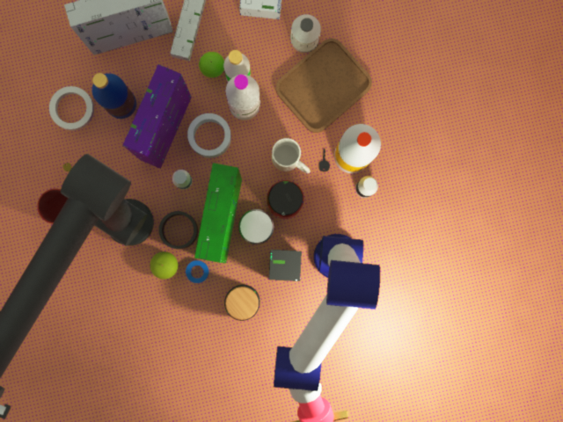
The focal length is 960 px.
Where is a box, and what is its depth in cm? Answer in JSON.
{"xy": [158, 117], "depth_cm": 207.4}
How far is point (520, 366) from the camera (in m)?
2.343
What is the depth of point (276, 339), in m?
2.339
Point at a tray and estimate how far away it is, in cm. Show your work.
Position in the image: (324, 85)
Edges: (293, 111), (355, 58)
Size in pixels = sqrt((355 - 293)^2 + (111 - 58)^2) = 82 px
Real size: about 20.2 cm
Depth = focal length * real size / size in pixels = 960 * 20.2 / 82 = 236.5 cm
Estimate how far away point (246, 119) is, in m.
2.356
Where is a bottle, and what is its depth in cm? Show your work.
Position in the image: (243, 97)
Edges: (227, 97), (259, 97)
Size in pixels = 259 - 227 = 32 px
Real size: about 7.1 cm
Depth = focal length * real size / size in pixels = 960 * 7.1 / 32 = 213.0 cm
